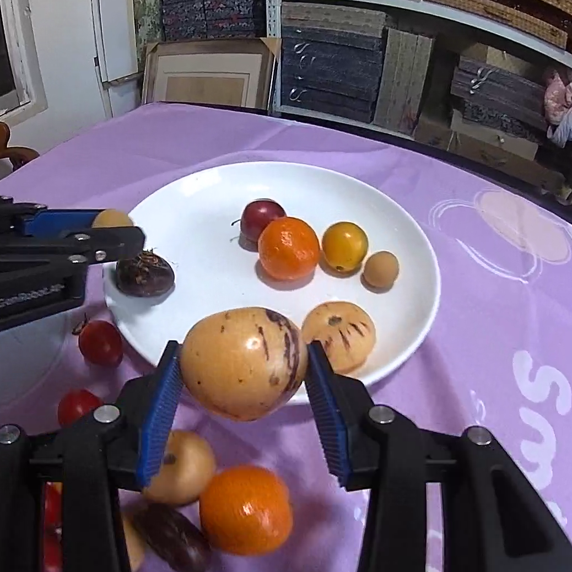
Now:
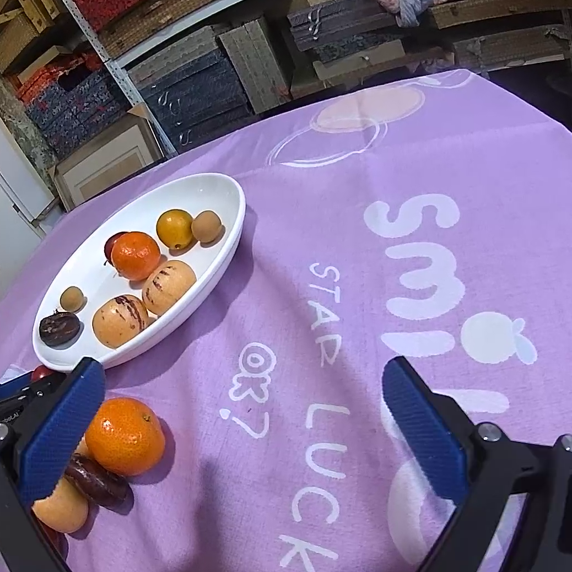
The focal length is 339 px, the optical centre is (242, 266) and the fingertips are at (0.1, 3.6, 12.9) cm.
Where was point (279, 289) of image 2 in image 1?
[444, 402]
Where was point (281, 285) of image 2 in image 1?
[449, 402]
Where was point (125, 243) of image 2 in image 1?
[290, 232]
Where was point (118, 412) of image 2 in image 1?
[276, 504]
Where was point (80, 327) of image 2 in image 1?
[170, 288]
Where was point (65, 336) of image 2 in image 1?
[152, 294]
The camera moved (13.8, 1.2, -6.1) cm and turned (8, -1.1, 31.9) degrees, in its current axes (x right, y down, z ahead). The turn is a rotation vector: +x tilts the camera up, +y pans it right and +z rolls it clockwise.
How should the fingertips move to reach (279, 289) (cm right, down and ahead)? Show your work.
Same point in image 1: (444, 402)
Lens distortion: too large to triangulate
Estimated depth ~ 22.9 cm
Right of the camera = (x - centre x) * depth / focal length = (279 - 242) * 22.9 / 339 = 2.5 cm
Down from the camera = (y - centre y) * depth / focal length = (289 - 266) * 22.9 / 339 = 1.6 cm
From the fingertips = (right, down, depth) - fingertips = (2.5, 1.6, 22.9) - (0.1, 3.6, 12.9) = (2.4, -2.0, 10.0) cm
Between the fingers? no
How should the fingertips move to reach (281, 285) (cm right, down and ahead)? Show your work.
Same point in image 1: (449, 402)
Lens distortion: too large to triangulate
Estimated depth ~ 22.7 cm
Right of the camera = (x - centre x) * depth / focal length = (281 - 242) * 22.7 / 339 = 2.6 cm
Down from the camera = (y - centre y) * depth / focal length = (285 - 266) * 22.7 / 339 = 1.3 cm
From the fingertips = (right, down, depth) - fingertips = (2.6, 1.3, 22.7) - (0.1, 3.6, 12.9) = (2.5, -2.3, 9.8) cm
Between the fingers? no
